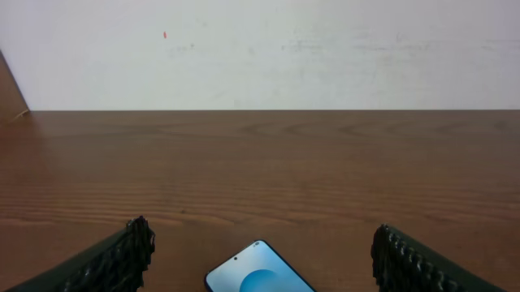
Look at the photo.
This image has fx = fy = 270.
Prompt: what correction lines the end effector up with the phone? horizontal and vertical
I need it in centimetres.
Response: 0.6 left / 15.3 down

Prompt: What is the depth value of the phone, in centimetres? Just the number.
Response: 25.9

